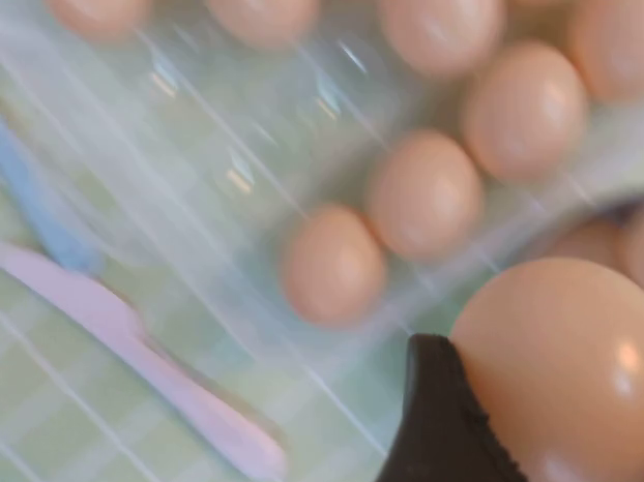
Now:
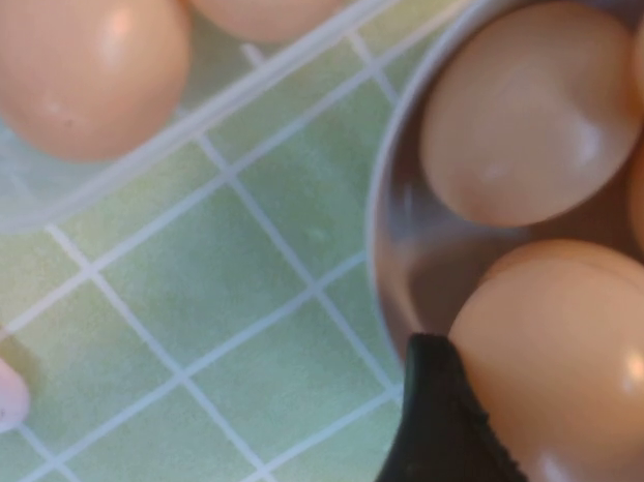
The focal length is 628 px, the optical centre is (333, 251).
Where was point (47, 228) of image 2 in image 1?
[301, 353]
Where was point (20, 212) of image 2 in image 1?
[286, 345]
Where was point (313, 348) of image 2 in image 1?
hidden
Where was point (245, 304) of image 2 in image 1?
hidden
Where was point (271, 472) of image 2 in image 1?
out of view
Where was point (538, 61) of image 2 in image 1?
[577, 248]
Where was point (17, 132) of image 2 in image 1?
[305, 311]
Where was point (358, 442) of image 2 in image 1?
hidden
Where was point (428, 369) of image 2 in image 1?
on the gripper
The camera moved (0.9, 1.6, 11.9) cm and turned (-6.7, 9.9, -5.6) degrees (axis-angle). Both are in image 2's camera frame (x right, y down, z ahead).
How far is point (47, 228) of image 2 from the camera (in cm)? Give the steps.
Same point in image 1: (301, 353)
Lens distortion: small
Without the rotation = (301, 353) rotated by (6.7, -9.9, 5.6) degrees = (185, 271)
Parallax in x = 185 - 47 = 138 px
Pixels from centre = 185 - 333 = -148 px
Depth = (focal length * move right - pixels from centre * move ahead) / parallax = (628 * 0.9 - (-148) * 11.9) / 138 = (565.2 - (-1761.2)) / 138 = 2326.4 / 138 = 16.9 cm
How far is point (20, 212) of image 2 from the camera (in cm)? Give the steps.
Same point in image 1: (286, 345)
Lens distortion: small
Without the rotation = (286, 345) rotated by (6.7, -9.9, 5.6) degrees = (170, 262)
Parallax in x = 170 - 20 = 150 px
Pixels from centre = 170 - 333 = -163 px
Depth = (focal length * move right - pixels from centre * move ahead) / parallax = (628 * 0.9 - (-163) * 11.9) / 150 = (565.2 - (-1939.7)) / 150 = 2504.9 / 150 = 16.7 cm
